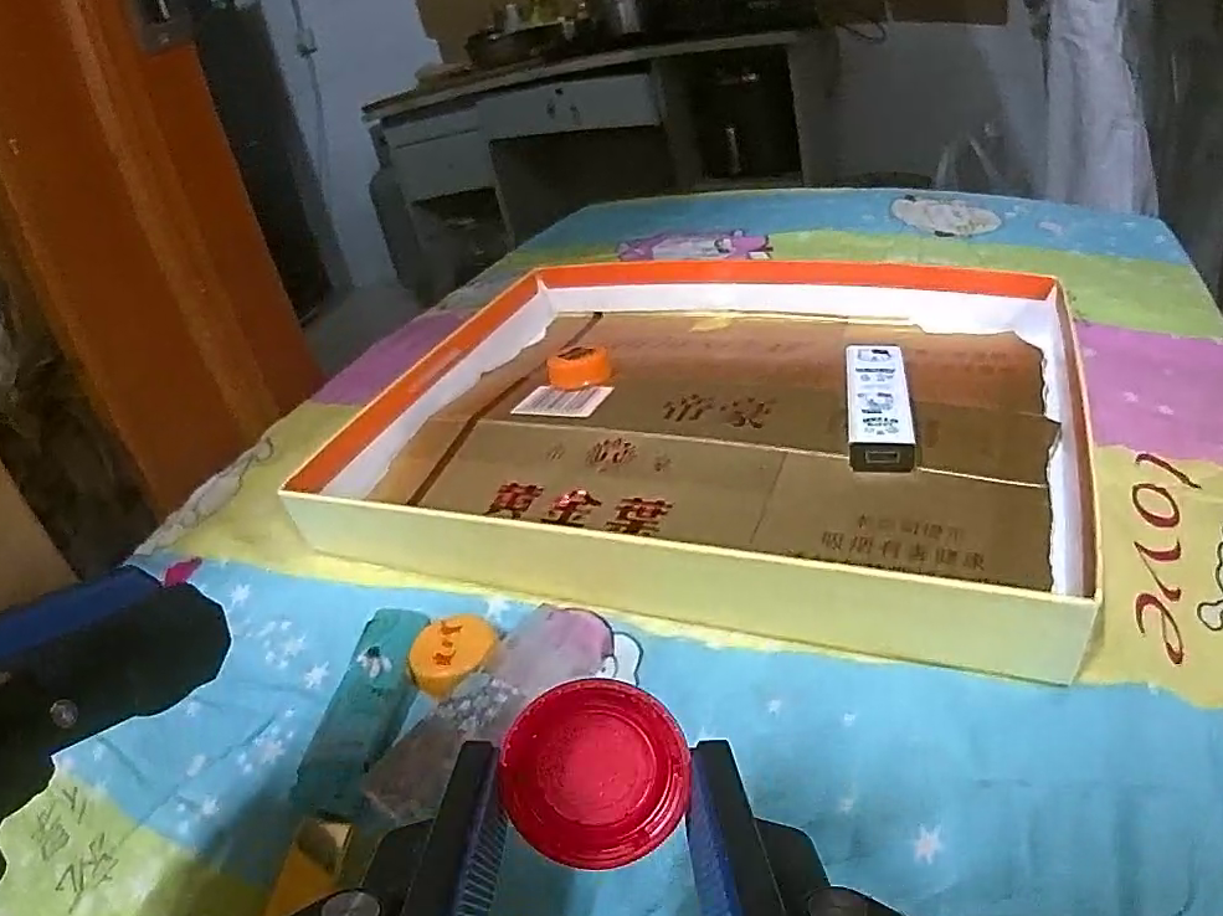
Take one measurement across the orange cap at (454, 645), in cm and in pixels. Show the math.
True size: about 3.0 cm
Edges: (412, 680), (484, 621)
Size in the image = sqrt((484 - 412)^2 + (680 - 621)^2) = 93 px
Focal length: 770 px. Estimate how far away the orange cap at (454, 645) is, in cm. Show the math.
Depth = focal length * true size / size in the image = 770 * 3.0 / 93 = 24.8 cm
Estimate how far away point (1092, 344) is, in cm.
32.2
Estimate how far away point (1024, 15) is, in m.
1.393
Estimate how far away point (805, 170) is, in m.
1.587
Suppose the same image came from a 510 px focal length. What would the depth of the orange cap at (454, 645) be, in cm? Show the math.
Depth = focal length * true size / size in the image = 510 * 3.0 / 93 = 16.5 cm
